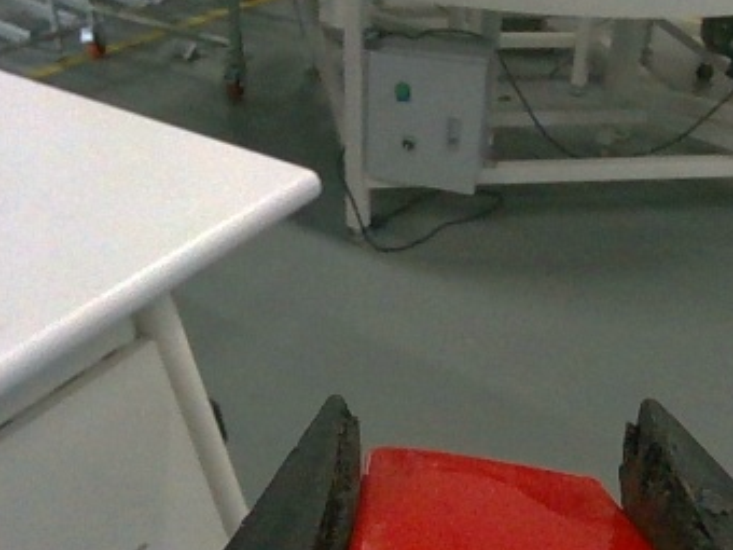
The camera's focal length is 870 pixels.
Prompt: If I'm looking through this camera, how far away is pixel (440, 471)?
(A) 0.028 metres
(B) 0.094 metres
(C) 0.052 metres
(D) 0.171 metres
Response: (B) 0.094 metres

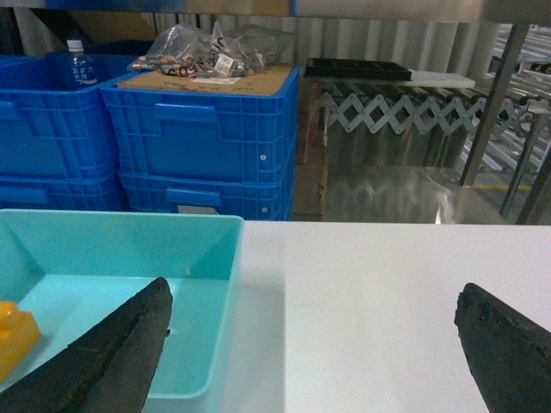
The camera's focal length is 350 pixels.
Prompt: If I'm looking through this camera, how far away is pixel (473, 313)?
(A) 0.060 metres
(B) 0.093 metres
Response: (B) 0.093 metres

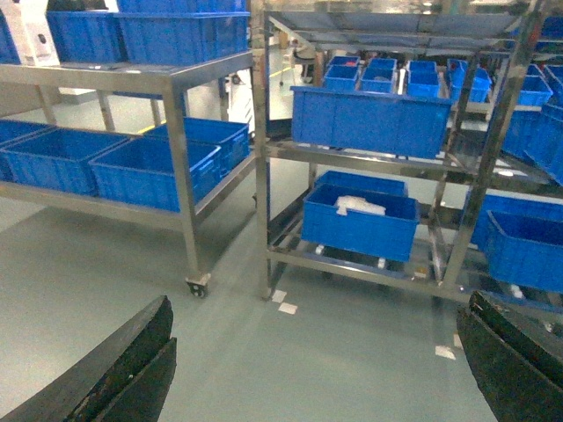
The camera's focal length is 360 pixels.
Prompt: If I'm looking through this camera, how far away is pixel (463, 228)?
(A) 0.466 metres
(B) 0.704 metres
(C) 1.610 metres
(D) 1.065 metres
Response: (D) 1.065 metres

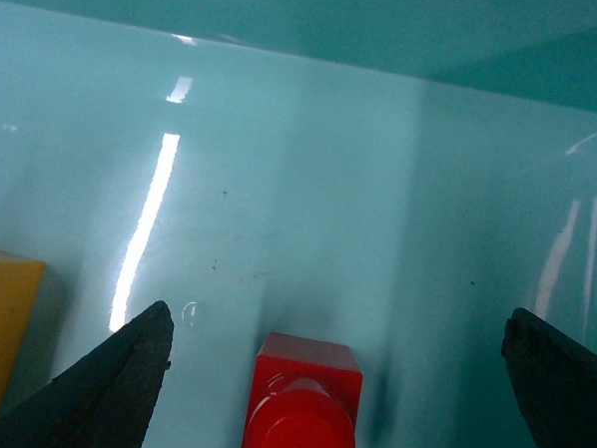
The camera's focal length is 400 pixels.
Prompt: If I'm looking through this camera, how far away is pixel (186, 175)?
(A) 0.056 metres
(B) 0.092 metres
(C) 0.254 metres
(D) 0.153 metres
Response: (D) 0.153 metres

